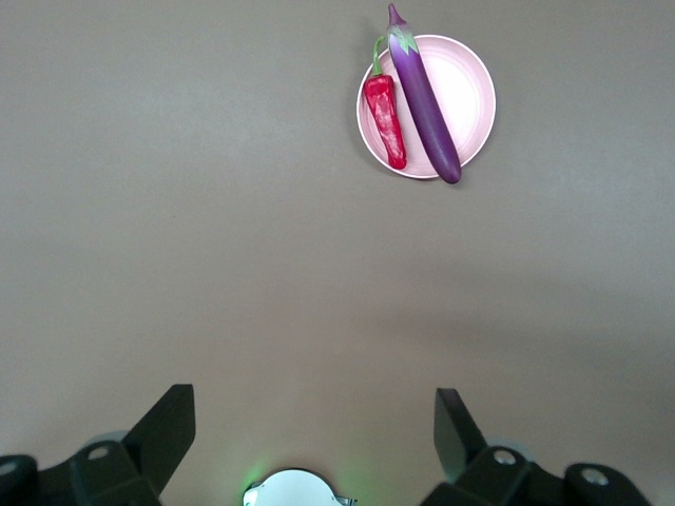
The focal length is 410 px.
(1) How far off is pixel (384,136) from pixel (201,188)?
(1) 30 centimetres (2) 46 centimetres (3) 12 centimetres (4) 19 centimetres
Solution: 1
(2) Quick sanity check: pixel (377,135) more than 130 centimetres out from the camera?
(1) Yes (2) No
Solution: 2
(3) What's the distance between pixel (380,246) and pixel (377,135)?
(1) 9 centimetres (2) 17 centimetres
Solution: 2
(4) At what distance from the camera does pixel (338,227) appear?
(1) 65 centimetres (2) 36 centimetres
Solution: 1
(5) Camera distance of pixel (139,317)?
(1) 69 centimetres (2) 132 centimetres
Solution: 1
(6) Would you say pixel (532,118) lies more than 100 centimetres from where the camera is?
(1) Yes (2) No
Solution: 2
